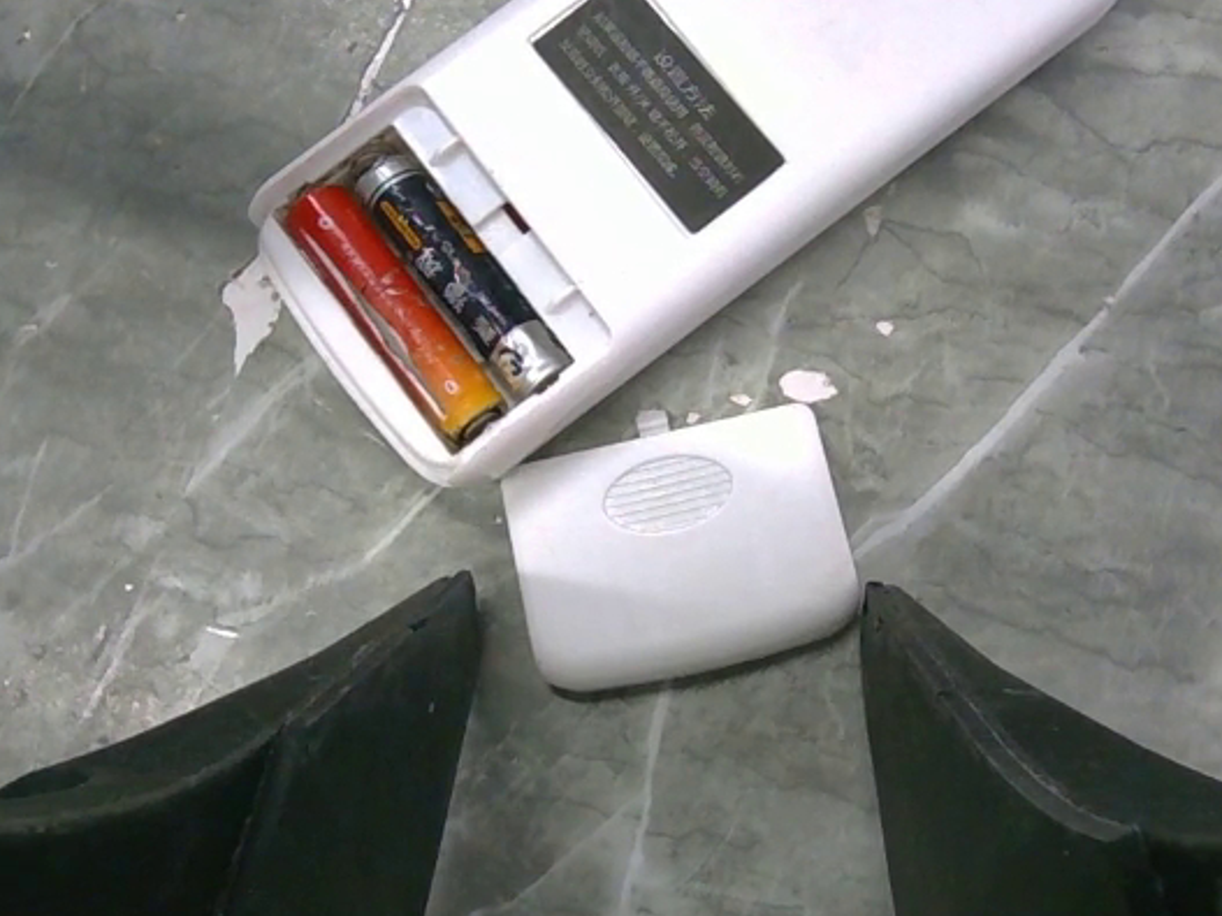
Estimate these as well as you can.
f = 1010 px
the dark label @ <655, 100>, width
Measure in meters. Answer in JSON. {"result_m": 0.017}
